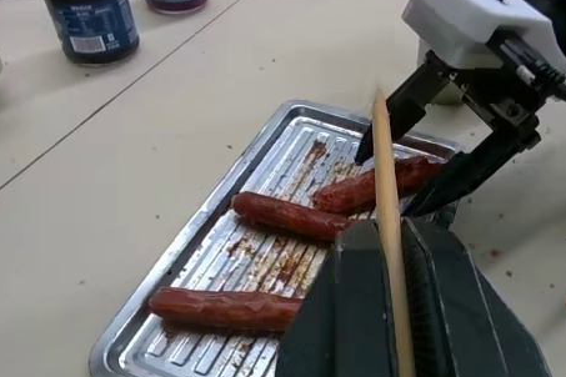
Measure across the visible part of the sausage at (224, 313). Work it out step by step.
Physical size ≈ 1.6 cm
Endpoints: (224, 327), (226, 292)
Size in the image = sqrt((226 - 224)^2 + (327 - 292)^2) = 35 px
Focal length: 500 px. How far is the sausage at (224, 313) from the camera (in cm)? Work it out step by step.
Depth = focal length * physical size / size in the image = 500 * 1.6 / 35 = 22.9 cm
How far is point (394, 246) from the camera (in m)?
0.090
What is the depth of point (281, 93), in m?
0.383
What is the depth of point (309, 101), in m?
0.358
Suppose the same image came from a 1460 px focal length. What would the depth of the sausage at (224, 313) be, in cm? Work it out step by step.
Depth = focal length * physical size / size in the image = 1460 * 1.6 / 35 = 66.7 cm
